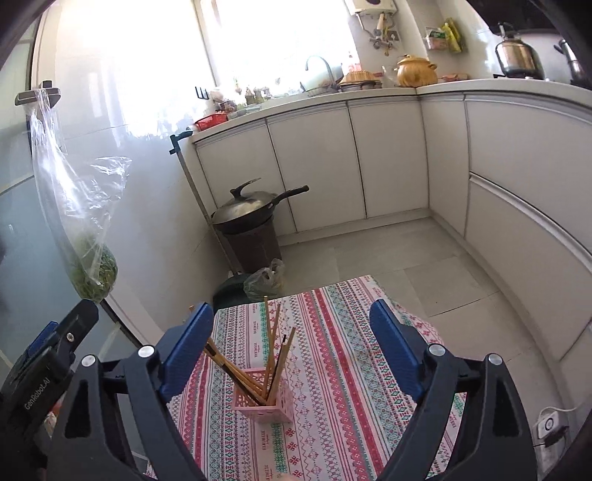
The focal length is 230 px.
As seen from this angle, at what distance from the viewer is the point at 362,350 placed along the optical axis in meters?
0.40

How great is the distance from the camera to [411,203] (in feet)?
3.83

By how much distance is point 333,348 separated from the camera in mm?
425

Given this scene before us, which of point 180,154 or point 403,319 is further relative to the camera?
point 180,154

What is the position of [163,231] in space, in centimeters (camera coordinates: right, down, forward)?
(-47.0, -4.9, 73.8)

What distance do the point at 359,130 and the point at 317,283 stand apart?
769 mm

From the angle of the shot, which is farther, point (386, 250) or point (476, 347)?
point (386, 250)

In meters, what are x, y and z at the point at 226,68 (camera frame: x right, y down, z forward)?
(-0.511, -1.367, 1.320)

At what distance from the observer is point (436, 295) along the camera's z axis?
29.70 inches

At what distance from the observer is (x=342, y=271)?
104.8 cm

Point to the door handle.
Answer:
(37, 94)

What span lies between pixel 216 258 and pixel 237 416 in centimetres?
87.5

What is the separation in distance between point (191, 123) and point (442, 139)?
1.28 m

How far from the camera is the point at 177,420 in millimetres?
330

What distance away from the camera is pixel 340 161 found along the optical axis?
3.520ft

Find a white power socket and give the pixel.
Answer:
(548, 426)

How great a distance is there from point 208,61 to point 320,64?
92.9 centimetres

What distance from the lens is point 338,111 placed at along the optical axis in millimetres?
945

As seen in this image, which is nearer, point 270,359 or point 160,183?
point 270,359
